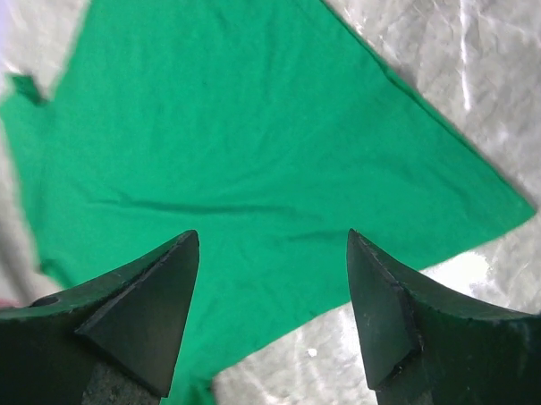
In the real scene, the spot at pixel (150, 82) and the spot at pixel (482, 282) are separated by 0.354 m, point to point.
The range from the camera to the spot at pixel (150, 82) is 0.373 m.
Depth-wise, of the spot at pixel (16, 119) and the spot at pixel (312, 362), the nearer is the spot at pixel (312, 362).
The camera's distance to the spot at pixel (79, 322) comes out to 0.067 m.
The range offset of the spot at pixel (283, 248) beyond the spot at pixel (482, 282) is 0.087 m.
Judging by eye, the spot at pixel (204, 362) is 0.416 m from the camera.
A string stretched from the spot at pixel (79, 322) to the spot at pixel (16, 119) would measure 0.627 m.
